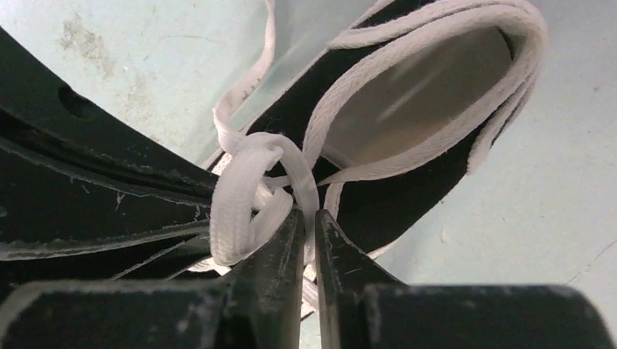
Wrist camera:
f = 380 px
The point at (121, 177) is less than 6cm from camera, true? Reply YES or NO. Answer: NO
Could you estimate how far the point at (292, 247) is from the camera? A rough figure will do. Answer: Approx. 10cm
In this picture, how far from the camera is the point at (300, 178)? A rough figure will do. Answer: Approx. 13cm
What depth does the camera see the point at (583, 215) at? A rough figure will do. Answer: Approx. 19cm
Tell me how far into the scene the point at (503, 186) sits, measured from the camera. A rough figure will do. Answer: Approx. 19cm
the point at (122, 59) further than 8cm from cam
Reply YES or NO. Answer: YES
